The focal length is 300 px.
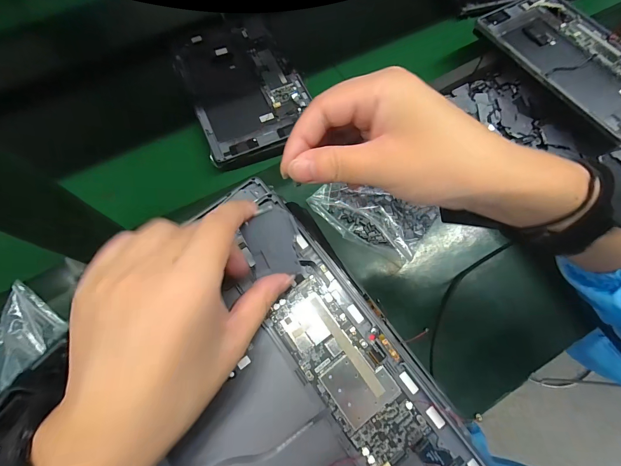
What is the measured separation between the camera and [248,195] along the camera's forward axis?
0.267m

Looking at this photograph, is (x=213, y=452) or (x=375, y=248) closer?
(x=213, y=452)

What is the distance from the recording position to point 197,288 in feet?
0.455

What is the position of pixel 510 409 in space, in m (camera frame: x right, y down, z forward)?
(0.628, 0.554, 0.958)

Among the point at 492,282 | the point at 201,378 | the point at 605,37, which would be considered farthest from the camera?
the point at 605,37

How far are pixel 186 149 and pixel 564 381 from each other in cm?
127.5

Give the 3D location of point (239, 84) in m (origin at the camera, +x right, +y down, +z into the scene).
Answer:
(-0.111, -0.230, 0.473)

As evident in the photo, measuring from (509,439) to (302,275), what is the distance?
110.7 cm

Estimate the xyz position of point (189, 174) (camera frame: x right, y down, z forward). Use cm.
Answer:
(-21.8, -10.4, 54.8)

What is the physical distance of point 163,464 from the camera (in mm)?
183

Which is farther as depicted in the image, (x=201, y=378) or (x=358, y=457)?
(x=358, y=457)

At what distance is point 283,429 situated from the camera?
0.193 meters

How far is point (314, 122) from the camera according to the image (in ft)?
0.555

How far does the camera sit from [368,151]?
0.161 metres

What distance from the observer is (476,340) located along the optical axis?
14.33 inches

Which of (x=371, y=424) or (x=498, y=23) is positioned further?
(x=498, y=23)

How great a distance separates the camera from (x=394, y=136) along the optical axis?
0.513ft

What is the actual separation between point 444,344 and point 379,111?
12.08 inches

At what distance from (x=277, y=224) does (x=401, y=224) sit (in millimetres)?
250

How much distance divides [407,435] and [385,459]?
0.019 metres

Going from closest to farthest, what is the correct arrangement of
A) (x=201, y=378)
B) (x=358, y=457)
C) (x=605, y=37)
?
1. (x=201, y=378)
2. (x=358, y=457)
3. (x=605, y=37)

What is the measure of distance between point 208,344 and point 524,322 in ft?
1.265

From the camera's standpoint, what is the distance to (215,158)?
41.8 centimetres
